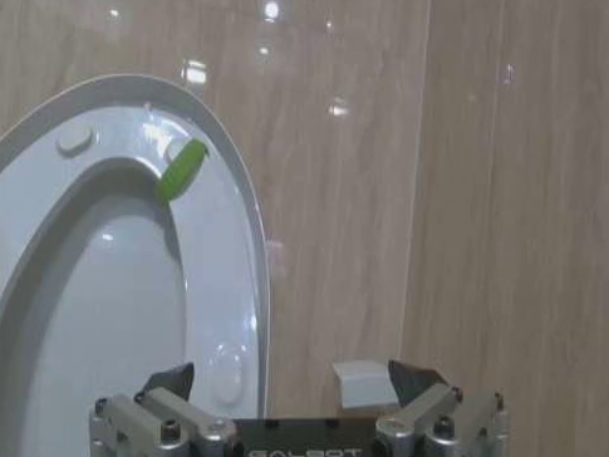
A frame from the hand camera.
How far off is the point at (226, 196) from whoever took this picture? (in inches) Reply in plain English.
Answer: Along the camera's viewing axis, the point at (226, 196) is 18.9 inches out.
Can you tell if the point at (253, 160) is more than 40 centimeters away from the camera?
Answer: Yes.
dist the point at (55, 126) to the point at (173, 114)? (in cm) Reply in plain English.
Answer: The Euclidean distance from the point at (55, 126) to the point at (173, 114) measures 14.7 centimeters.
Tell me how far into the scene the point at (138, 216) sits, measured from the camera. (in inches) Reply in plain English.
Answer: The point at (138, 216) has a depth from the camera of 19.9 inches.
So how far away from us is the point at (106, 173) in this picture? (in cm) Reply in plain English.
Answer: The estimated depth of the point at (106, 173) from the camera is 48.3 centimeters.
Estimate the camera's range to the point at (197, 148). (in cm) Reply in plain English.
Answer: From the lens, the point at (197, 148) is about 48.4 centimeters away.
